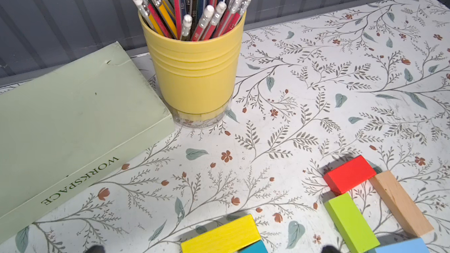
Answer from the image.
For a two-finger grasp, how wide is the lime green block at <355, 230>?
3.4 cm
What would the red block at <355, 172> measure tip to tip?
6.3 cm
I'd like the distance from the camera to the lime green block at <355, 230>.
26.3 cm
